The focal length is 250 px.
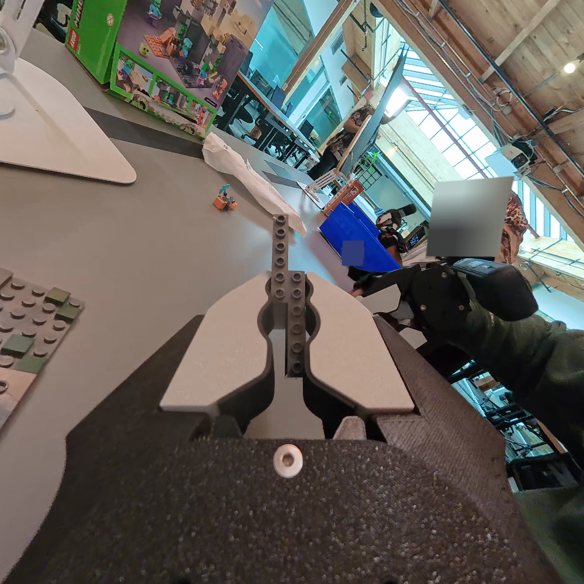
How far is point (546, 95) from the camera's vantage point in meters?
3.422

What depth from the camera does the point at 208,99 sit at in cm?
43.8

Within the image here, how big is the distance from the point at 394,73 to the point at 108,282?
117.3 centimetres

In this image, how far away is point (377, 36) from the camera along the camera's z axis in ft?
16.034

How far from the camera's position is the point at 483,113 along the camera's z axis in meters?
3.925

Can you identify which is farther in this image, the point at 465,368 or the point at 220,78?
the point at 465,368

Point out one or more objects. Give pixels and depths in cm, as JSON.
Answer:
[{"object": "grey table", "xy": [142, 237], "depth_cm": 21.3}]

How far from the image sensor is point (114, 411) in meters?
0.060

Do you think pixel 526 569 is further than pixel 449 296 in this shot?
No

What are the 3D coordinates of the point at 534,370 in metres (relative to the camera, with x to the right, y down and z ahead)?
(0.336, 0.109, 0.340)

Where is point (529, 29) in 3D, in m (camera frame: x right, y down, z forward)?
(2.605, -2.875, 2.688)

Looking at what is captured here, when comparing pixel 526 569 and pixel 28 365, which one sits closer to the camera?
pixel 526 569

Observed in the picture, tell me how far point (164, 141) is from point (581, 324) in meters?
7.012

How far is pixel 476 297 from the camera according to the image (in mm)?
229

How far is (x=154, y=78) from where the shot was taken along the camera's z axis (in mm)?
356

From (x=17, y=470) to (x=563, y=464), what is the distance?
242.2cm

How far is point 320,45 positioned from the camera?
4.254 meters

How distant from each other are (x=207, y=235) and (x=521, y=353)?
448mm
